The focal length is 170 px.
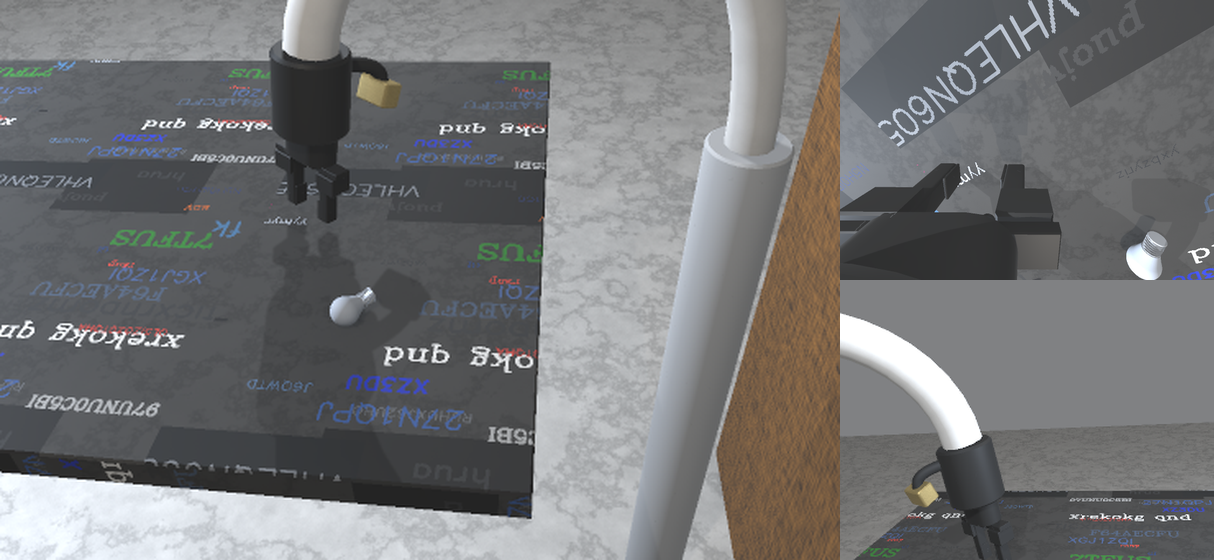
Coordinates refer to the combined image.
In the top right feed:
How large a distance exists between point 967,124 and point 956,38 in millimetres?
54

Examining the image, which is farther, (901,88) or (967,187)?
(967,187)

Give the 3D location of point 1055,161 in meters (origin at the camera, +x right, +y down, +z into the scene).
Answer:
(0.022, 0.016, 0.128)

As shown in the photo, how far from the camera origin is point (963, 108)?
11.6 centimetres

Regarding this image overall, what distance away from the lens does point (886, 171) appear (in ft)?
0.467

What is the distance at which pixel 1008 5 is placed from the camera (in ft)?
0.300

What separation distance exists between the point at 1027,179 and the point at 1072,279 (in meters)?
0.140

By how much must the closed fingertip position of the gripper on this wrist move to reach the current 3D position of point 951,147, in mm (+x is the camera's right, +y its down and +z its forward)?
(-27, -17, 11)

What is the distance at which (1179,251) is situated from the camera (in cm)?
15.6

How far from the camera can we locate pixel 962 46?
0.332 feet

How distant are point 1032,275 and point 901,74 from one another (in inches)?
9.05

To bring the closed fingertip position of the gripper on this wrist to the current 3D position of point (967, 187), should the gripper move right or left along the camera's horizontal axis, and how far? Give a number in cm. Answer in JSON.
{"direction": "left", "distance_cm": 2.0}

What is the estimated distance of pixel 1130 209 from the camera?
141 mm

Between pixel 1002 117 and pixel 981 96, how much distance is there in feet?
0.063

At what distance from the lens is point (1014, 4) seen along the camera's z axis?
91 mm

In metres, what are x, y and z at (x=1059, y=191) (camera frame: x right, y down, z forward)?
(0.027, 0.043, 0.138)

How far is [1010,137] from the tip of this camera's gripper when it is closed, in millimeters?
32

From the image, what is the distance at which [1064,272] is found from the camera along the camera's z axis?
0.594 feet

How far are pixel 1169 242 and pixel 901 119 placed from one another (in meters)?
0.251

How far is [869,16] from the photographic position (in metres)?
0.098

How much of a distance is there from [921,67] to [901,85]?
0.067ft

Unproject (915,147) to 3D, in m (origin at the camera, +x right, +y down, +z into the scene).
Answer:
(-0.088, 0.006, 0.131)
